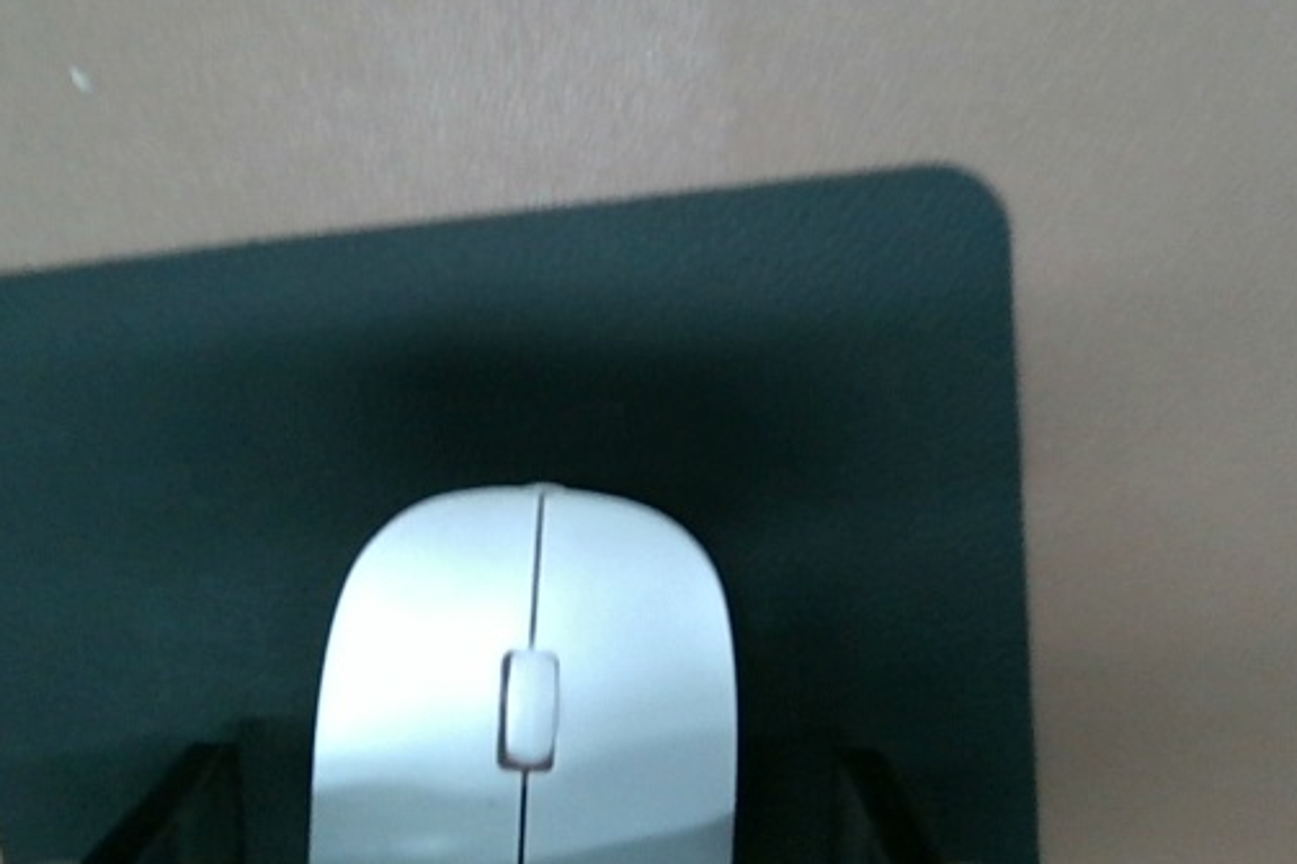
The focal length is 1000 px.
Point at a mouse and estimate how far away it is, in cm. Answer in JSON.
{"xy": [522, 826], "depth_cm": 13.3}
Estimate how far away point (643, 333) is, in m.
0.15
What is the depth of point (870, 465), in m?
0.15
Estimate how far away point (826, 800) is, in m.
0.16
